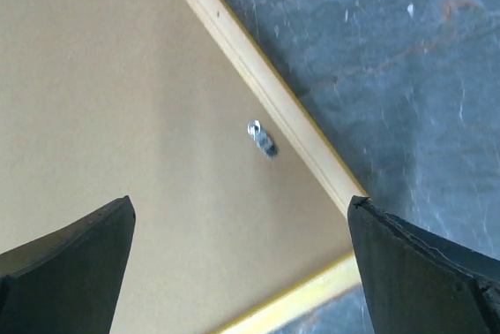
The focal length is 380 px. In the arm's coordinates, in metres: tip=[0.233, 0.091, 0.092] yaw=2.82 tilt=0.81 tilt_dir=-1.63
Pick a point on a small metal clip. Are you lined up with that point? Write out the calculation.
Small metal clip: pixel (257, 132)
Where the gripper would land if lowered straight down: (279, 174)
Offset right in the picture ≈ -0.013 m
Offset up in the picture ≈ 0.025 m
Picture right, in the arm's axes = (cos(yaw), sin(yaw)) = (cos(2.82), sin(2.82)) = (-0.949, 0.316)
Picture up, in the arm's axes = (-sin(yaw), cos(yaw)) = (-0.316, -0.949)
Move = offset right × picture right + offset up × picture up = -0.013 × (-0.949, 0.316) + 0.025 × (-0.316, -0.949) = (0.004, -0.028) m
Goal = tip + move = (0.233, 0.091) + (0.004, -0.028) = (0.237, 0.063) m
Length of the move = √(0.004² + (-0.028)²) = 0.028 m
Lined up (within 0.02 m)? 0.028 ≥ 0.02, so no
